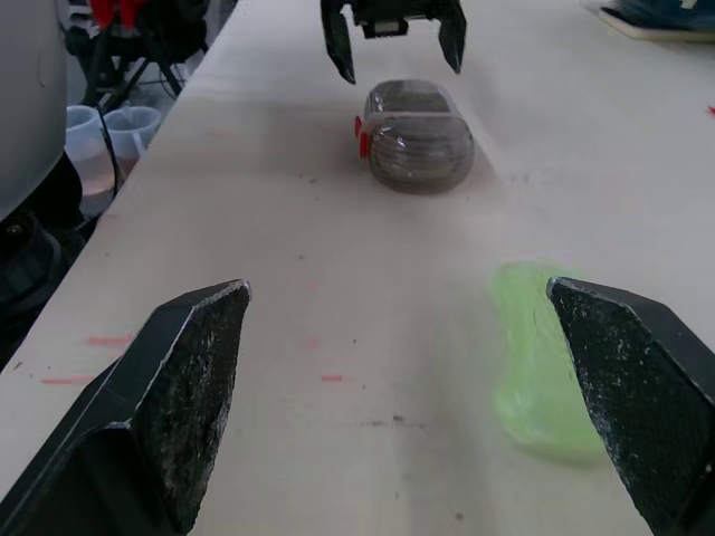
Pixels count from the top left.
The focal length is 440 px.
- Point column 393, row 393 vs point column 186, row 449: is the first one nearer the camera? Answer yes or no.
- no
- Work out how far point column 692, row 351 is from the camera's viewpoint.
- approximately 2.5 inches
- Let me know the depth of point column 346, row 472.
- approximately 6.1 inches
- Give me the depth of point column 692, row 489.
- approximately 2.4 inches
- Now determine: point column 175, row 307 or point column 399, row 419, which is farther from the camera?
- point column 399, row 419
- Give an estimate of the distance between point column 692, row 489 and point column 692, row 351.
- approximately 0.8 inches
